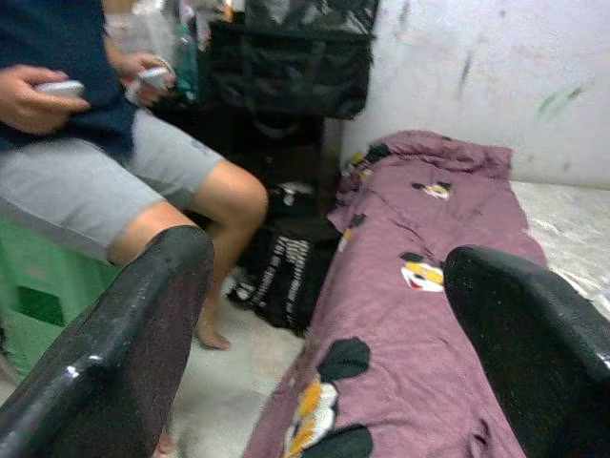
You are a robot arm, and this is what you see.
(1) How far off is the person seen at (105, 162) from whoever took this picture? (Unit: cm)
Solution: ~70.0 cm
(2) Range to the point at (529, 241)? (Unit: cm)
Solution: ~90.2 cm
(3) How far is the person seen at (105, 162) located from the point at (348, 72)? (Unit: cm)
Solution: ~61.5 cm
(4) Who's farther from the camera here, the point at (149, 265) or the point at (348, 72)?
Solution: the point at (348, 72)
(5) From this vantage point, how far off is the point at (499, 235)? (Unit: cm)
Solution: ~92.1 cm
(6) Guess how far the point at (329, 74) is from the lens. (Unit: cm)
Solution: ~97.6 cm
(7) Find the distance between the point at (499, 235) and the point at (149, 265). (Unit: cm)
Solution: ~97.8 cm
(8) Work out how far the point at (559, 249) is from the camera's viewpoint. (Unit: cm)
Solution: ~93.1 cm
